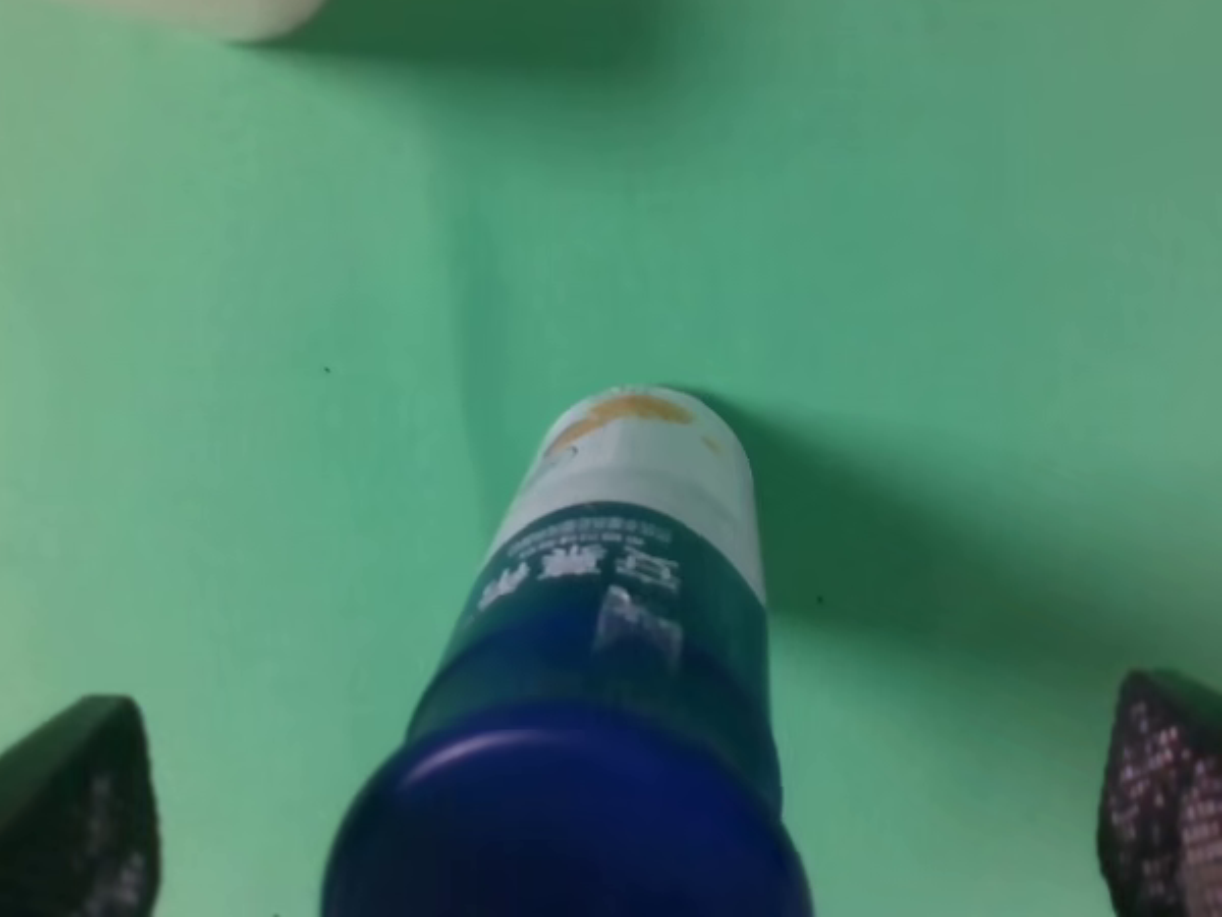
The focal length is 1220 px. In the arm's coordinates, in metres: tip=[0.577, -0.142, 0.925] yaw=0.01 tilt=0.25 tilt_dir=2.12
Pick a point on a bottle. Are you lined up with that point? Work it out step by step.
Bottle: pixel (585, 765)
Going straight down, the gripper lands at: (610, 751)
Gap right in the image ~ -0.002 m
Gap up in the image ~ 0.000 m
Image right, in the arm's axes = (cos(yaw), sin(yaw)) = (cos(0.01), sin(0.01)) = (1.000, 0.010)
Image up, in the arm's axes = (-sin(yaw), cos(yaw)) = (-0.010, 1.000)
Move = gap right * image right + gap up * image up = -0.002 * (1.000, 0.010) + 0.000 * (-0.010, 1.000) = (-0.002, 0.000) m
Target = tip + move = (0.577, -0.142) + (-0.002, 0.000) = (0.575, -0.142) m
Length of the move = sqrt((-0.002)**2 + 0.000**2) = 0.002 m
Lined up (within 0.02 m)? 0.002 < 0.02, so yes
